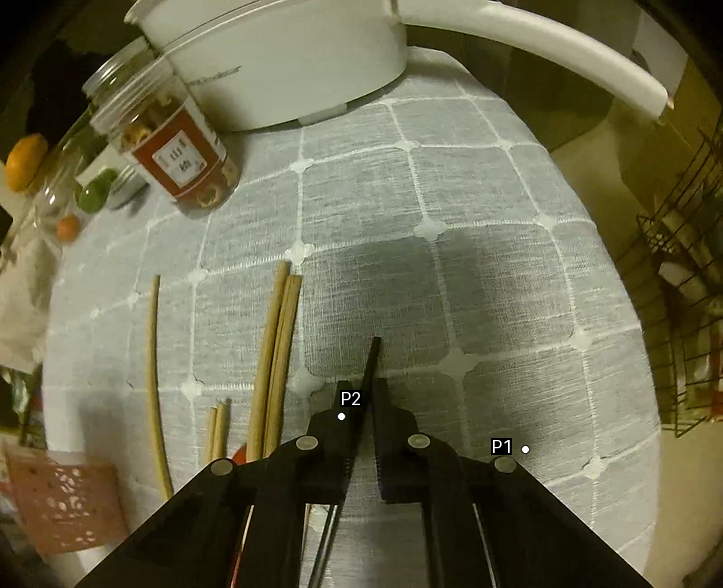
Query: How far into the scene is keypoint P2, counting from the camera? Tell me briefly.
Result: It's 9.5 cm away.
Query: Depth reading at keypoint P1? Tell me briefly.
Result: Depth: 10.1 cm.
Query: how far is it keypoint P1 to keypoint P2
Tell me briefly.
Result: Around 8.6 cm.
